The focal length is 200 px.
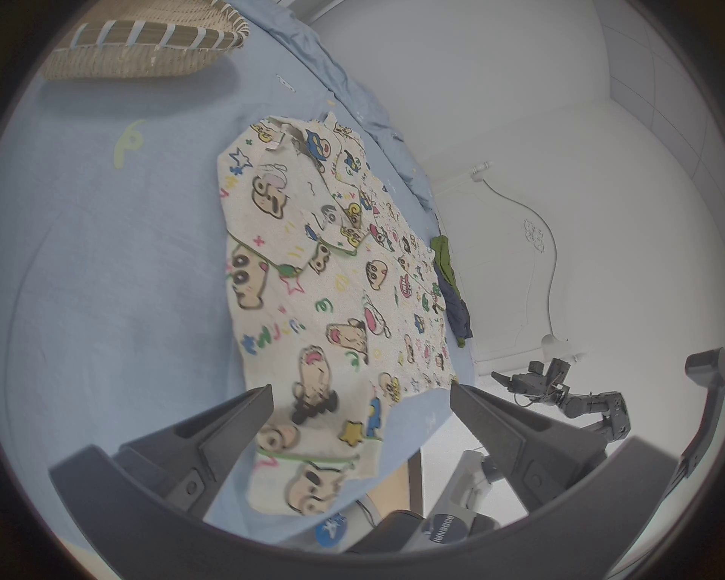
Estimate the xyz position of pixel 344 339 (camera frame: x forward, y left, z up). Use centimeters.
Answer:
(18.4, 1.7, -4.8)

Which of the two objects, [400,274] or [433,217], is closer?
[400,274]

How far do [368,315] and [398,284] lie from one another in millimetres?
119

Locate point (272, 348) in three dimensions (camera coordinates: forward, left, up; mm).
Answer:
(118, 58, -38)

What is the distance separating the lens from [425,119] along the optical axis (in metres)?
1.302

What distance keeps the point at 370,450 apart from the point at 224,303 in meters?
0.182

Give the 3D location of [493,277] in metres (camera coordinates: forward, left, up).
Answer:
(0.980, -0.741, 0.070)

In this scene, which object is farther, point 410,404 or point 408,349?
point 408,349

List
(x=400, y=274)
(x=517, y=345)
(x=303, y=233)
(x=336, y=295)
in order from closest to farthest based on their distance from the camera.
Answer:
(x=303, y=233) < (x=336, y=295) < (x=400, y=274) < (x=517, y=345)

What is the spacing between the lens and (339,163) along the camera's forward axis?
10.87 inches

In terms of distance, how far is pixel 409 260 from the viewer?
453mm

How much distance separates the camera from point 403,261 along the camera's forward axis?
0.408m

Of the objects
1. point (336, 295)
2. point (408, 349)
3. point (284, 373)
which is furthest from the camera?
point (408, 349)

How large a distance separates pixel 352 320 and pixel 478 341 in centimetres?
100.4

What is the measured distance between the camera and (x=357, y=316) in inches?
8.56

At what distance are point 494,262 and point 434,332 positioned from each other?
0.820 m

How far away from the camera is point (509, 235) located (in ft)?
3.195

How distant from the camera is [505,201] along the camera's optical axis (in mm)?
1031

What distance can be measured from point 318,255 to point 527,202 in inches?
55.37

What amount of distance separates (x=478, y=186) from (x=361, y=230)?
4.552 feet

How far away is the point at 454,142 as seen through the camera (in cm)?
147.2

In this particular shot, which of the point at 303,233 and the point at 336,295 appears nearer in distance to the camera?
the point at 303,233

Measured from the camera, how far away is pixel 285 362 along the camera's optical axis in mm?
124
